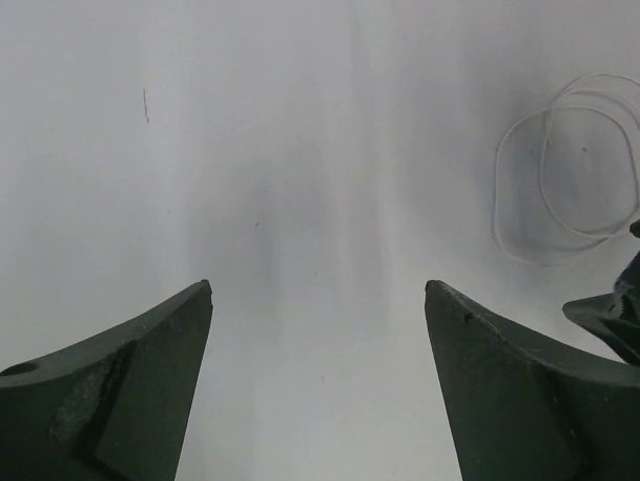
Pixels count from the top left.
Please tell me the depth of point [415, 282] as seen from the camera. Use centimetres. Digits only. 30.9
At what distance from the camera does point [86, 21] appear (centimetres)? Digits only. 31.6
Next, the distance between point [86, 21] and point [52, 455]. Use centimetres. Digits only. 35.4
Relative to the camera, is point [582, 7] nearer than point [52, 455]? No
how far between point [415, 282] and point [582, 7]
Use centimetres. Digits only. 25.4
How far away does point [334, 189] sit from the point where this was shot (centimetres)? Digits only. 31.1
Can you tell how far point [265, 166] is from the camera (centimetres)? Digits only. 31.2
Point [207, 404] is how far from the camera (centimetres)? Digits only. 30.6
